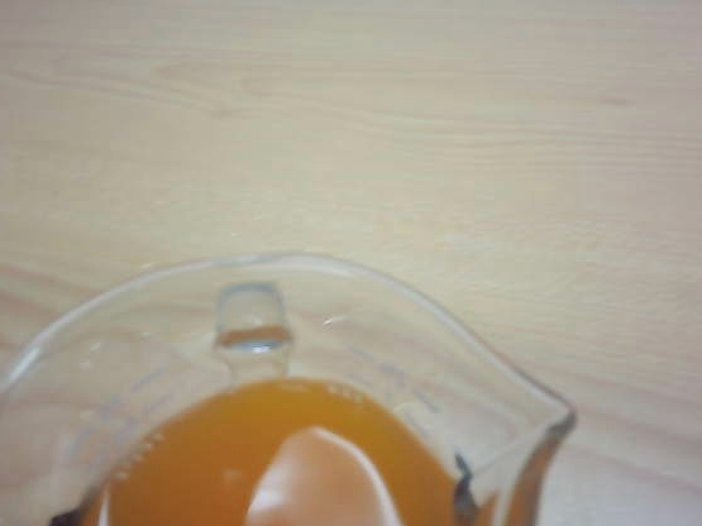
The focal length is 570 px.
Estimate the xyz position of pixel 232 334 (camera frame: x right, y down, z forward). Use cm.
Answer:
(-3.6, 2.2, 17.5)

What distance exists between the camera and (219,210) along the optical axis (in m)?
0.197

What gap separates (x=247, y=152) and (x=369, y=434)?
0.126m

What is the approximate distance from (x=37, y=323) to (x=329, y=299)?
8.3 centimetres

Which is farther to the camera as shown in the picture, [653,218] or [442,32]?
[442,32]

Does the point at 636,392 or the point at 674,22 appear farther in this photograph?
the point at 674,22

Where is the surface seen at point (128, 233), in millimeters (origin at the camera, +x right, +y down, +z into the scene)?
(-74, -10, 189)

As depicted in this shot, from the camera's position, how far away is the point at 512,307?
15.7 cm

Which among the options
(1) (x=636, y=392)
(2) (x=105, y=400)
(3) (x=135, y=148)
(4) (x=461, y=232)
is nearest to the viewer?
(1) (x=636, y=392)

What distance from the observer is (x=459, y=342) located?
0.157 metres

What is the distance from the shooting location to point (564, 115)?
23.6 cm

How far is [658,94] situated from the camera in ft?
0.804

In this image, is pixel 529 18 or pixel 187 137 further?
pixel 529 18

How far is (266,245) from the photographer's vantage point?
7.13 inches

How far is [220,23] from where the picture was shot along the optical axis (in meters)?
0.340

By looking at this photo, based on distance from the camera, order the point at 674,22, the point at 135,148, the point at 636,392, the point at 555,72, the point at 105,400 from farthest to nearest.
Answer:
the point at 674,22 > the point at 555,72 > the point at 135,148 > the point at 105,400 > the point at 636,392

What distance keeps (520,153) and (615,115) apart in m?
0.051

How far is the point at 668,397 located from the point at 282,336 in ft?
0.334

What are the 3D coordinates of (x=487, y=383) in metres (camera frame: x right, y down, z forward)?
(0.035, 0.031, 0.148)

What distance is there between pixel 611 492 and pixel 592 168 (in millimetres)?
123

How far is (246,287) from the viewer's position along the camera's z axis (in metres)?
0.183

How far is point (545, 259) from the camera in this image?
0.171m

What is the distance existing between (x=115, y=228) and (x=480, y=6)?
0.256m
